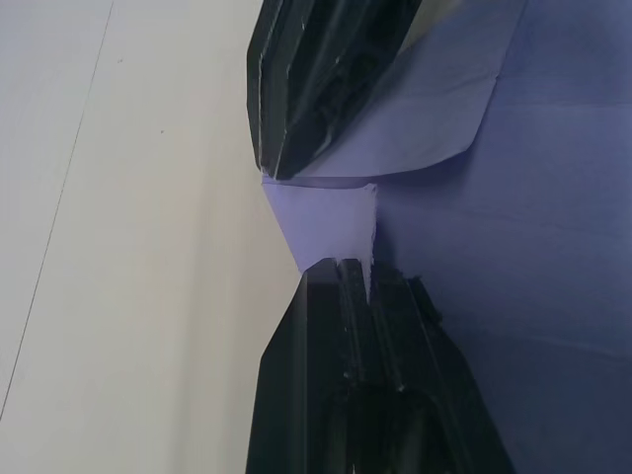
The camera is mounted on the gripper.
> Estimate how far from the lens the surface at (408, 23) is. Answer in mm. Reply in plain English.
Relative to the camera, the surface at (408, 23) sits at a depth of 86 mm.
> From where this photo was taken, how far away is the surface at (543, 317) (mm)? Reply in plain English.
Seen from the camera, the surface at (543, 317) lies at a depth of 81 mm.
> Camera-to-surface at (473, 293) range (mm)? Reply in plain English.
Relative to the camera, the surface at (473, 293) sits at a depth of 89 mm.
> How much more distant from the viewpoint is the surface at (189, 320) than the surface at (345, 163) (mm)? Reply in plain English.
The difference in camera distance, the surface at (189, 320) minus the surface at (345, 163), is 37 mm.
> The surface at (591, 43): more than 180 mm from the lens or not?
no
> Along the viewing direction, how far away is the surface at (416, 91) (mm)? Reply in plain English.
The camera is separated from the surface at (416, 91) by 104 mm.
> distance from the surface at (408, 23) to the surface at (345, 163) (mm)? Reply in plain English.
The segment joining the surface at (408, 23) and the surface at (345, 163) has a length of 38 mm.
